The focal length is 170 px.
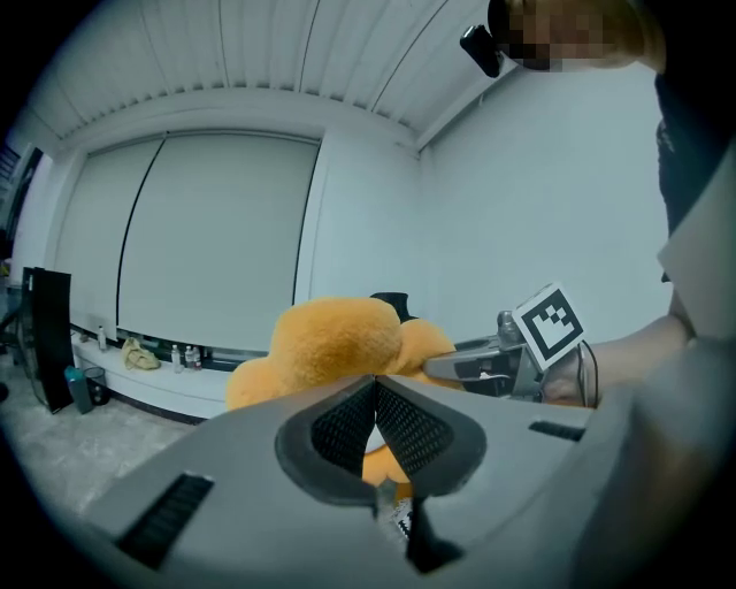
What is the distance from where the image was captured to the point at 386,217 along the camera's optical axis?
1.352 metres

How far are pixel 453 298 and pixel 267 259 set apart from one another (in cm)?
138.9

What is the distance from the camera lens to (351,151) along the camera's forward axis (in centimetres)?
126.2

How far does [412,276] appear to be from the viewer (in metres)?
1.407

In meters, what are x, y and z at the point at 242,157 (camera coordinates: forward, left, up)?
(1.061, 1.093, 1.155)

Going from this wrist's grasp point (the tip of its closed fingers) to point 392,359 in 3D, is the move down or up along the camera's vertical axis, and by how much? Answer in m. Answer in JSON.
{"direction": "down", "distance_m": 0.024}

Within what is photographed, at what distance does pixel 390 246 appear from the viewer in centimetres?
135.0

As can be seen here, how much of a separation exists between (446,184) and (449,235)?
0.484m

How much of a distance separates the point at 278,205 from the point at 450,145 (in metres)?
1.592

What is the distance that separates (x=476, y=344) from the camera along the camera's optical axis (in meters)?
0.214

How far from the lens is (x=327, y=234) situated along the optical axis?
118.2 centimetres

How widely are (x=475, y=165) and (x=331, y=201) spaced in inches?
44.07

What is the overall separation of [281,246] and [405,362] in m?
1.308

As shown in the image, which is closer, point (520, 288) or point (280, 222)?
point (520, 288)

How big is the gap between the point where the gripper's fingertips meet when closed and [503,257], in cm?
109.2

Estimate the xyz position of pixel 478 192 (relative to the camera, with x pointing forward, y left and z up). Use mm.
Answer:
(1001, -761, 692)

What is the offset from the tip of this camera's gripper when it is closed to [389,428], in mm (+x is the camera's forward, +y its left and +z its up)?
(-24, -3, -26)

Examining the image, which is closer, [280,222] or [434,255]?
[280,222]

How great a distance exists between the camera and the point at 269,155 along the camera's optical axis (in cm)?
115.4

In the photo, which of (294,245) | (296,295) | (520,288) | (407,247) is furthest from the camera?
(407,247)

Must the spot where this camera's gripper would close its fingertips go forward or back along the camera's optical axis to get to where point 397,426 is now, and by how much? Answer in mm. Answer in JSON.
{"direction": "back", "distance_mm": 30}

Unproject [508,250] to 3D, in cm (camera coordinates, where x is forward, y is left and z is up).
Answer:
(82.0, -78.8, 23.6)

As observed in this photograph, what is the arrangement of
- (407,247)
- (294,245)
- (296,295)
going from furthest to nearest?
1. (407,247)
2. (294,245)
3. (296,295)

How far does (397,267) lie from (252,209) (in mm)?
1230

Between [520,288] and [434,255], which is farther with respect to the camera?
[434,255]

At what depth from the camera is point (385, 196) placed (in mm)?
1360

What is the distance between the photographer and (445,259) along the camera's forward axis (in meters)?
1.274
